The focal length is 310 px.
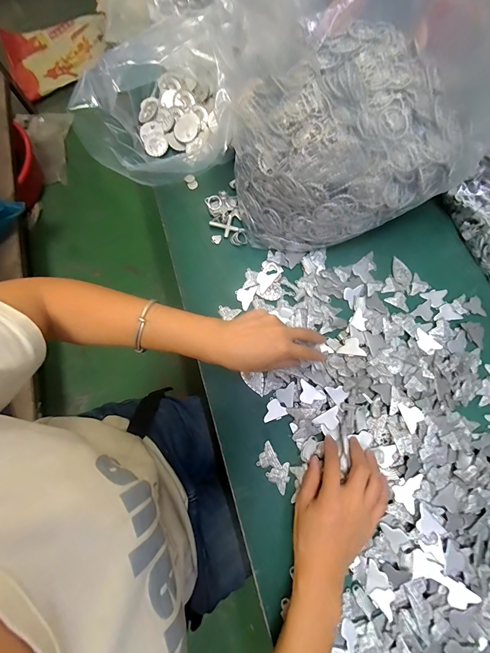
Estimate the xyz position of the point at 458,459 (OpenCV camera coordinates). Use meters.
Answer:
(0.252, 0.158, 0.364)

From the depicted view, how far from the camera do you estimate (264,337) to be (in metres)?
0.343

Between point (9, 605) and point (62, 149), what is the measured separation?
1.601 meters

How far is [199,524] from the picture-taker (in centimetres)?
46.5

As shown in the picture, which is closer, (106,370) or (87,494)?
(87,494)

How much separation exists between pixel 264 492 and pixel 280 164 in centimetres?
37.7

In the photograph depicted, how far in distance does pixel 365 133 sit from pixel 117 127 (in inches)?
12.66

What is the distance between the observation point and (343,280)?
17.27 inches

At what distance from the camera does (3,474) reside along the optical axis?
0.185 meters

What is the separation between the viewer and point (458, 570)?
0.335 m

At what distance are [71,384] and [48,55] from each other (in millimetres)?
1419

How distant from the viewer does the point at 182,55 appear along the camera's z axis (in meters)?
0.390

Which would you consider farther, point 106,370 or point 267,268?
point 106,370

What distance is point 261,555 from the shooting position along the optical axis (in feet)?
1.159

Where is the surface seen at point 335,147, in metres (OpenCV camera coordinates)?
(0.095, -0.189, 0.324)

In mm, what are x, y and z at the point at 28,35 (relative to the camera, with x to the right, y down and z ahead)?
(-960, -1294, 1368)

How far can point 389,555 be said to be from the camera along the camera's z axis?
0.343 meters

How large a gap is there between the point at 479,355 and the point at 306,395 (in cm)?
24.2

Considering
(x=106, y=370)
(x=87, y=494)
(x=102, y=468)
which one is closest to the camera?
(x=87, y=494)

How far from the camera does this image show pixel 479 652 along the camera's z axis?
321 mm

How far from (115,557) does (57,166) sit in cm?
153.8

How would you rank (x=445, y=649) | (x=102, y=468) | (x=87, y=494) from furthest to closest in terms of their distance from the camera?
(x=445, y=649) → (x=102, y=468) → (x=87, y=494)

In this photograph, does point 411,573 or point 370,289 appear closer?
point 411,573
